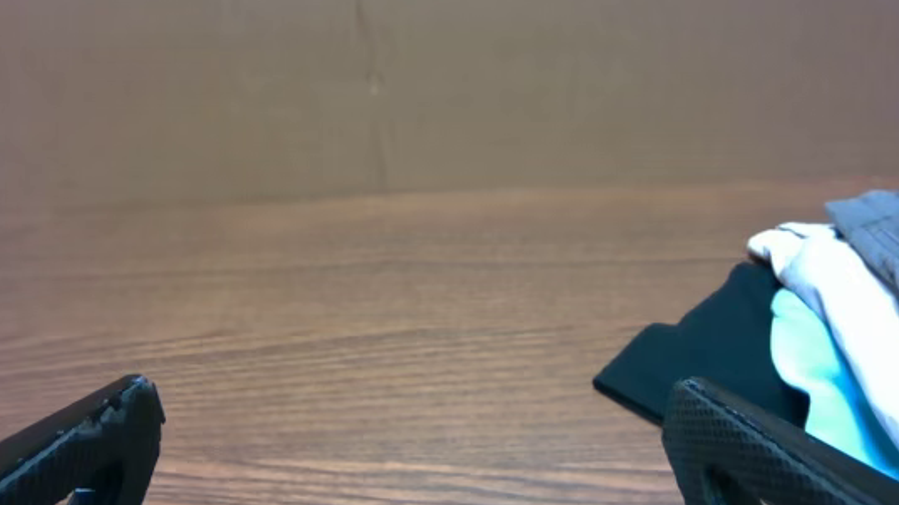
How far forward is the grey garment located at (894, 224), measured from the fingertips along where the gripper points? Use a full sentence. Projected onto the approach axis, the distance from the fingertips to the grey garment located at (894, 224) comes to 0.230 meters.
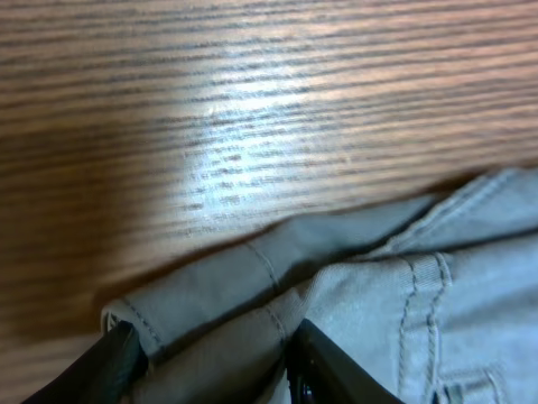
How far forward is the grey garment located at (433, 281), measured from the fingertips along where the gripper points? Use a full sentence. Projected onto the approach axis, the distance from the fingertips to the grey garment located at (433, 281) comes to 0.018 meters.
